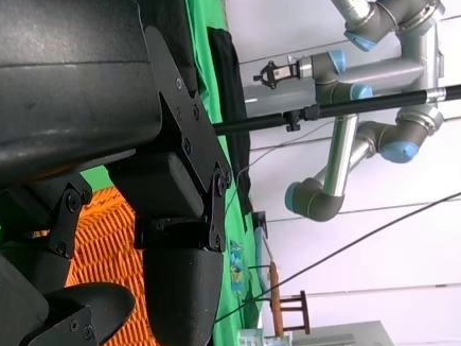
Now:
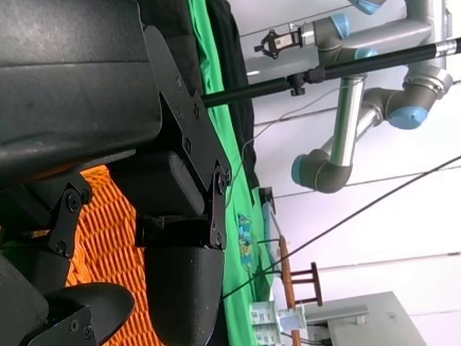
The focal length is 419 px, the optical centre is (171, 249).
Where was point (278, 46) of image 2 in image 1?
[276, 77]
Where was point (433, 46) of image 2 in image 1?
[424, 92]
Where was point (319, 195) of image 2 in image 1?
[311, 223]
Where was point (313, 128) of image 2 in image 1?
[307, 157]
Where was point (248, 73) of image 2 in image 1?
[246, 101]
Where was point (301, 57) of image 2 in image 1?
[298, 89]
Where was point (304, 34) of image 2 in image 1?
[302, 67]
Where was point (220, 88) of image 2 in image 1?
[219, 119]
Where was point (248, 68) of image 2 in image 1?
[246, 96]
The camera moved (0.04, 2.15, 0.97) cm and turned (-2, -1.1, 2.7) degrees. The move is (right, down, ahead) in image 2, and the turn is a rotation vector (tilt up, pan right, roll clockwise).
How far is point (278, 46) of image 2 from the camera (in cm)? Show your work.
Match in image 1: (276, 77)
Lens distortion: small
With the camera's turn undone = (276, 77) rotated by (2, 1.1, -2.7) degrees = (278, 54)
Disparity in y = 54 - 46 = 8 px, too small to triangulate
Depth ~ 130.8 cm
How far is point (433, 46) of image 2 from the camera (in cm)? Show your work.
Match in image 1: (424, 92)
Lens distortion: too large to triangulate
Depth ~ 70.4 cm
